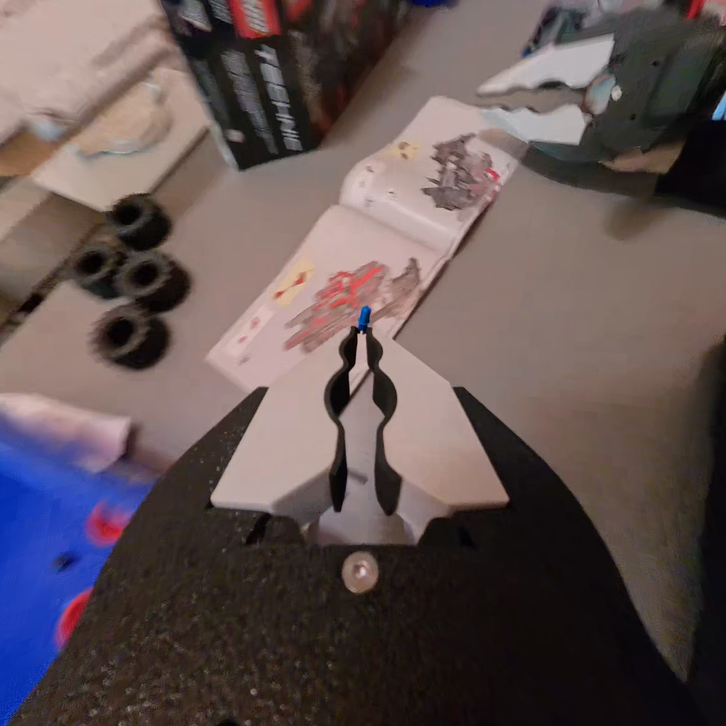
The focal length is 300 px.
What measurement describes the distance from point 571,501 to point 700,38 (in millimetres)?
257

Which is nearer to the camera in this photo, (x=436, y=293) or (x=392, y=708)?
(x=392, y=708)

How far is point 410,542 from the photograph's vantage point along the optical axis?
20.8 cm

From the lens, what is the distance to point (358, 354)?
0.417 feet

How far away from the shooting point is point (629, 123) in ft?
0.773

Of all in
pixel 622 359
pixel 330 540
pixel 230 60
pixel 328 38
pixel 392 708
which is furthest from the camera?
pixel 328 38

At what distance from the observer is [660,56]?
0.213 metres

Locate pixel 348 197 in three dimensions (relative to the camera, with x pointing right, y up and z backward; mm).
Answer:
(-14, 165, -303)

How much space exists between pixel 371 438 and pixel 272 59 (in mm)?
332

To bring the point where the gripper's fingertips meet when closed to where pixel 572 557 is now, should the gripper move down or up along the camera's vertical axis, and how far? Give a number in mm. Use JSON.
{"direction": "down", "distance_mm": 50}

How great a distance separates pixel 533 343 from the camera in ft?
0.810

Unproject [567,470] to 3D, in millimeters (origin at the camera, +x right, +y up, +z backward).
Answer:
(144, -76, -214)

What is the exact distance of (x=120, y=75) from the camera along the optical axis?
247 millimetres

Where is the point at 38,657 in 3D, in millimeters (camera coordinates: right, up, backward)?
(-208, -189, -195)

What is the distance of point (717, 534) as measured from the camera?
193mm

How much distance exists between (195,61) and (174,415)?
0.297 meters

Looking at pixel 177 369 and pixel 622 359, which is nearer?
pixel 622 359

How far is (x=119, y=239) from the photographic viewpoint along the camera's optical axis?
11.78 inches

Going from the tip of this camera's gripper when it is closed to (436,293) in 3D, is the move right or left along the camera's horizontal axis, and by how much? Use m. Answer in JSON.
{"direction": "right", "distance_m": 0.065}

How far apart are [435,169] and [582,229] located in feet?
0.492

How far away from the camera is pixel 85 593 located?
0.189 m

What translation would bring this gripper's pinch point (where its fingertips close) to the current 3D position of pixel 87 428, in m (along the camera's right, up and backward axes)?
(-0.229, -0.069, -0.101)

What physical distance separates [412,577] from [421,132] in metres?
0.411

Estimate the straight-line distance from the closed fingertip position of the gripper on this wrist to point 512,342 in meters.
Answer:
0.155

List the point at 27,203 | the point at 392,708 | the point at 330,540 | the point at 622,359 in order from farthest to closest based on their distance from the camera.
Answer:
the point at 27,203, the point at 622,359, the point at 330,540, the point at 392,708

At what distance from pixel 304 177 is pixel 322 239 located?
9.5cm

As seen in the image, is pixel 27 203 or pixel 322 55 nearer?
pixel 322 55
